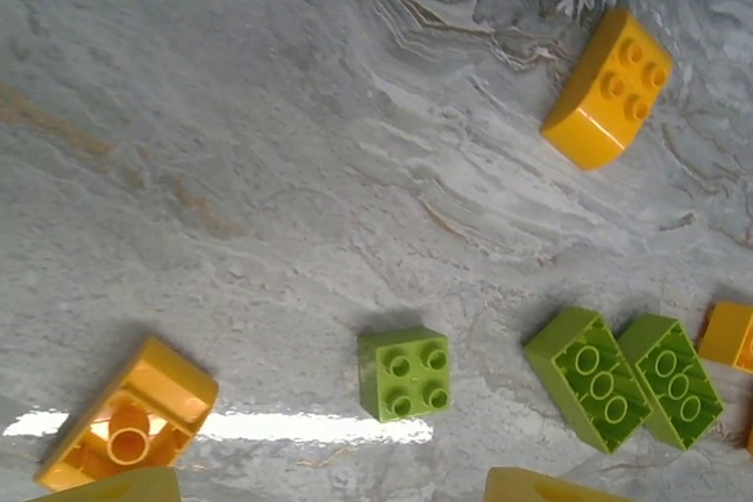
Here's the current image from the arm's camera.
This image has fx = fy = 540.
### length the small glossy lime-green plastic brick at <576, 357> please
6.7 cm

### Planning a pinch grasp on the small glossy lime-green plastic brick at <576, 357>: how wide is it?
3.6 cm

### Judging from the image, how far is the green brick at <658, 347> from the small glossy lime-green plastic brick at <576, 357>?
5.3 cm

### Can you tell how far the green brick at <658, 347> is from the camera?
25.2 cm

